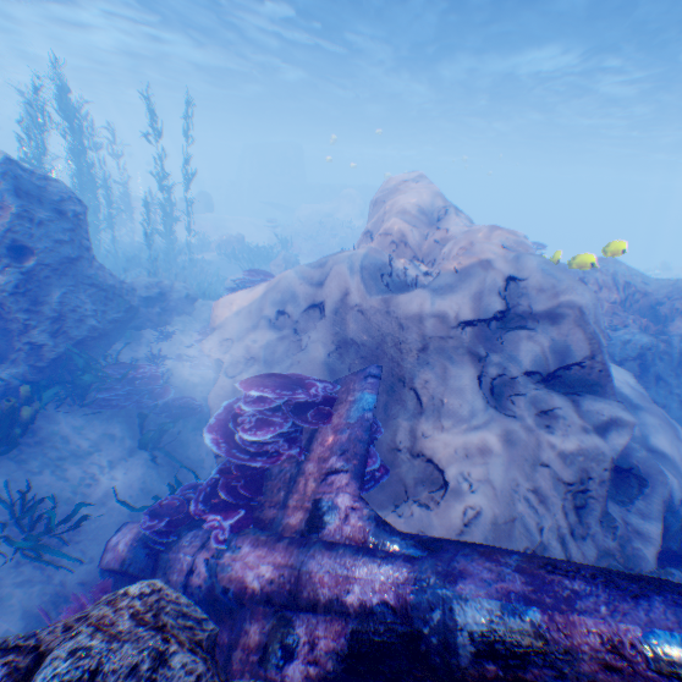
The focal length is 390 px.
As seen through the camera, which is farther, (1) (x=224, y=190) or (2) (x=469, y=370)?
(1) (x=224, y=190)

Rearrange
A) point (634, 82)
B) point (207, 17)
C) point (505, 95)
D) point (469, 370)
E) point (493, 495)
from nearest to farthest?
point (493, 495), point (469, 370), point (207, 17), point (634, 82), point (505, 95)

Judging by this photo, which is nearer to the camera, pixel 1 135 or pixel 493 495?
pixel 493 495

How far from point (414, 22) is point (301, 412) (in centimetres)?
2136

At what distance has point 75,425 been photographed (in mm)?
7622

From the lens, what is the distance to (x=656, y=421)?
6.68 metres

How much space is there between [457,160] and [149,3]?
5270 centimetres

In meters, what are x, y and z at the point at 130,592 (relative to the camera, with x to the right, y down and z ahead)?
(-1.26, 1.52, 2.37)

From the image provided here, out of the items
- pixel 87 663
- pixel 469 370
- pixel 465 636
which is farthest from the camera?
pixel 469 370

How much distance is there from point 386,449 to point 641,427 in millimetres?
4761

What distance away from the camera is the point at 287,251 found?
25640mm

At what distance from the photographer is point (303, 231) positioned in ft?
110

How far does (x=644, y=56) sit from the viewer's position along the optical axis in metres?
19.2

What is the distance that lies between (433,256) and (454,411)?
451 cm

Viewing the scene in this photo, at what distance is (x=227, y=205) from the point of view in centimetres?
5036

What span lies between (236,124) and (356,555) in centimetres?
5861

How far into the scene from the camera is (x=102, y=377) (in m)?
8.28

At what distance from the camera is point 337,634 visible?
2.73 meters

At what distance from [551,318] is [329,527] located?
438 cm

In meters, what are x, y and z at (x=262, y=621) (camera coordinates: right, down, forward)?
(-0.65, 2.36, 3.24)

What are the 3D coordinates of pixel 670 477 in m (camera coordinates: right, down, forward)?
(5.08, 2.10, 5.70)

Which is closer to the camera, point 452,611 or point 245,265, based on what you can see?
point 452,611

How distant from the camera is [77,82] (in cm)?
3892
